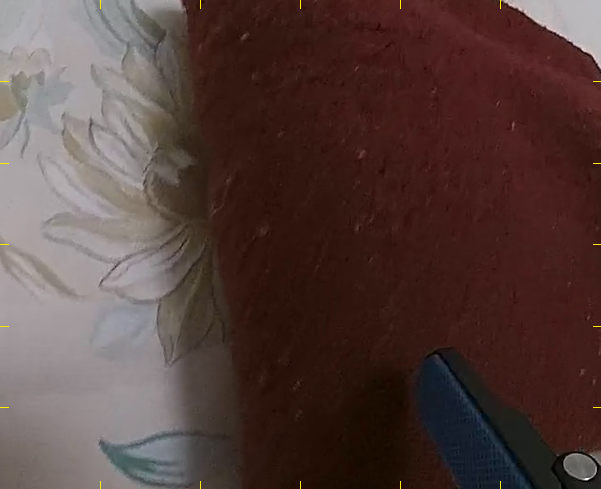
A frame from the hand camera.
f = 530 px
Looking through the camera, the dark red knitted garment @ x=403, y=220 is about 15.6 centimeters away.
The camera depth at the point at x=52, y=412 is 16.5 centimeters.
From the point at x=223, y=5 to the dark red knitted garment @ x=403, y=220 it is 9.5 centimeters.
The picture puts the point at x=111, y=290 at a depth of 18.6 centimeters.
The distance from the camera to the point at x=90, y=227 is 18.8 centimeters.
